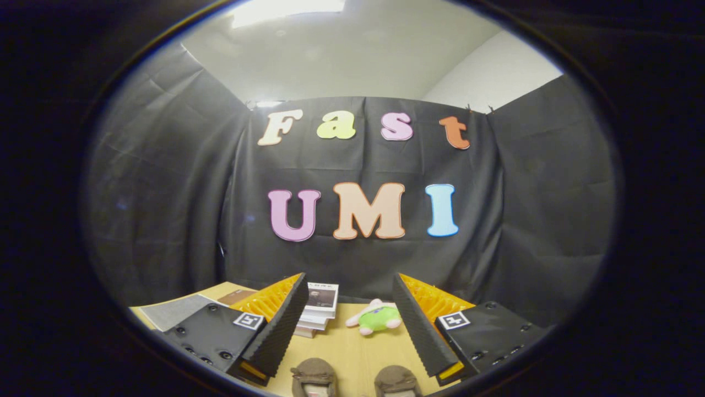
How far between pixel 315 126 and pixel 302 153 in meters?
0.243

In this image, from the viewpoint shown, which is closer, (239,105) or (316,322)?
(316,322)

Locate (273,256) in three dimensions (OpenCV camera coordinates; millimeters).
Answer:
(-489, 339, 939)

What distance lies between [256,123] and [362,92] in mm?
1720

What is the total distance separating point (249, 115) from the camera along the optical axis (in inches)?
43.33

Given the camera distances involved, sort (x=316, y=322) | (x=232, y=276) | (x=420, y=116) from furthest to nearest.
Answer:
(x=420, y=116)
(x=232, y=276)
(x=316, y=322)

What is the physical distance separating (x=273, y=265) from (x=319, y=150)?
83.7cm

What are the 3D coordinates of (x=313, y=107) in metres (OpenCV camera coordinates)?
(-0.325, -0.823, 1.121)

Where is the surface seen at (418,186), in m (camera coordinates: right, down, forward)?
(0.345, -0.122, 0.979)

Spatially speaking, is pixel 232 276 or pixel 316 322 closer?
pixel 316 322

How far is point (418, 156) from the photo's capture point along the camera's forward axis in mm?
1004

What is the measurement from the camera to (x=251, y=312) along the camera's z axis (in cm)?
7.4

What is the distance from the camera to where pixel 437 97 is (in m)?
1.784

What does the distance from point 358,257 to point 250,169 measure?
929mm

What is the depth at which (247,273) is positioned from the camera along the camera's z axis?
901mm

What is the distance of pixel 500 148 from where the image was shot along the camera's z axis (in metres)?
0.890

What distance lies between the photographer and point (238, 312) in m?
0.063

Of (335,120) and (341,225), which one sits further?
(335,120)

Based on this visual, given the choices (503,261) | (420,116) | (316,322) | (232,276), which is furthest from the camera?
(420,116)

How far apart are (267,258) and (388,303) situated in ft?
2.470

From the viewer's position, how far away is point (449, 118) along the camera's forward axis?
1.029 meters

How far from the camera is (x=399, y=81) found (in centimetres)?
184.5

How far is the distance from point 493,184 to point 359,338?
1.159 metres
